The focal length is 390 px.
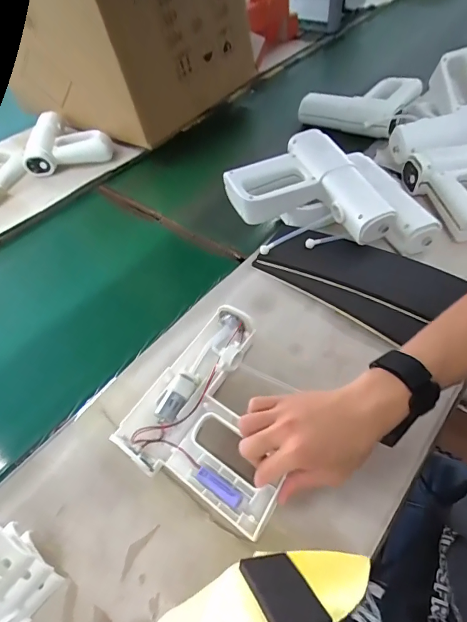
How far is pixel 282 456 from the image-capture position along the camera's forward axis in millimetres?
342

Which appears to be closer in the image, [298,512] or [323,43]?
[298,512]

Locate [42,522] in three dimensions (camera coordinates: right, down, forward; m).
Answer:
(-0.198, 0.219, 0.408)

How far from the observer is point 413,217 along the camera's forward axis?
566 mm

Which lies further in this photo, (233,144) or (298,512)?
(233,144)

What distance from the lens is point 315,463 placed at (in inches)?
13.31

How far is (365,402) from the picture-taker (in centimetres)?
35.4

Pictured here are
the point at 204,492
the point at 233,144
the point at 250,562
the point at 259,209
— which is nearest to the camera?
the point at 250,562

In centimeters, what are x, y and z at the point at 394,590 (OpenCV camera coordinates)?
(18.4, 32.1, 45.4)

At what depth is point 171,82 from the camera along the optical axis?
30.78 inches

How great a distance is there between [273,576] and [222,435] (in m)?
0.169

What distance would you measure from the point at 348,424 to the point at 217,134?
0.832 m

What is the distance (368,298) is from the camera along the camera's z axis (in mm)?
532

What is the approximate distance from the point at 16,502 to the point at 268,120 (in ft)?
3.144

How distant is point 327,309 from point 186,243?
11.37 inches

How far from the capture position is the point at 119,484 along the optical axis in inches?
16.55

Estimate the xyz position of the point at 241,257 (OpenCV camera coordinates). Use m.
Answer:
(0.014, -0.087, 0.647)

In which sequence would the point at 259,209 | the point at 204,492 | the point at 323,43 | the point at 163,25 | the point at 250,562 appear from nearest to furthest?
the point at 250,562 → the point at 204,492 → the point at 259,209 → the point at 163,25 → the point at 323,43

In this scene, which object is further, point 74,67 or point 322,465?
point 74,67

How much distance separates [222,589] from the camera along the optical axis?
283 mm

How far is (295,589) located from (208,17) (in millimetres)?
902
